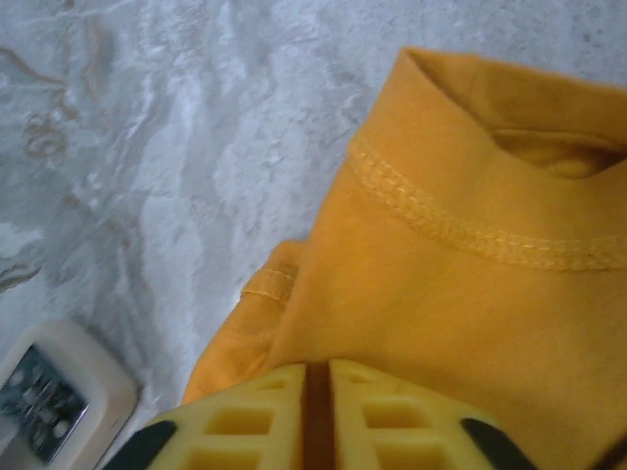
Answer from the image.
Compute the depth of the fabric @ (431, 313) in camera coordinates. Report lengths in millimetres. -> 91 millimetres.
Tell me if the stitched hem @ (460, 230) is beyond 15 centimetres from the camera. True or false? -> False.
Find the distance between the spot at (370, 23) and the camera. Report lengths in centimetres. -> 11.3 centimetres.
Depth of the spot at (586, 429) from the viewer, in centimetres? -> 8.2 centimetres.
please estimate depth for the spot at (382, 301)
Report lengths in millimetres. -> 92 millimetres.
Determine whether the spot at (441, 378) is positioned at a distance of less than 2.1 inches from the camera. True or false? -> False.
